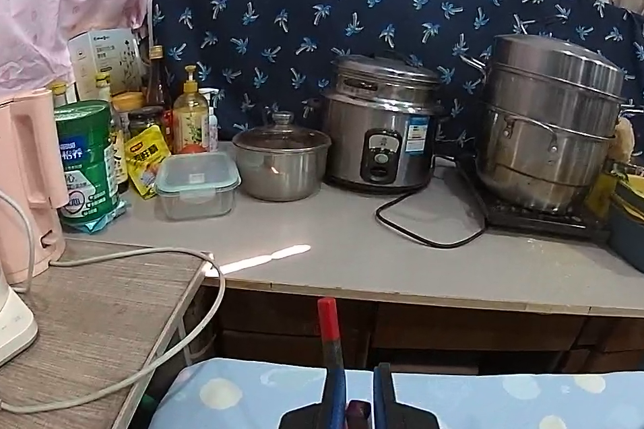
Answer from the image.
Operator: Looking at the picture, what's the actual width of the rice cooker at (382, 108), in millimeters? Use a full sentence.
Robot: The real width of the rice cooker at (382, 108) is roughly 221 mm.
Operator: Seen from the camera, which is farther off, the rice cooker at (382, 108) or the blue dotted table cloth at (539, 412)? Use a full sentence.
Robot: Between the rice cooker at (382, 108) and the blue dotted table cloth at (539, 412), the one lying at greater depth is the rice cooker.
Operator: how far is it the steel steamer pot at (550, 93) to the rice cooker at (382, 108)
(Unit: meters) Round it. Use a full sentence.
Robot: The distance of the steel steamer pot at (550, 93) from the rice cooker at (382, 108) is about 0.31 m.
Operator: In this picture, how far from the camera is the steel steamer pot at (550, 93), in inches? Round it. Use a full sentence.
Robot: The steel steamer pot at (550, 93) appears at a camera distance of 24 in.
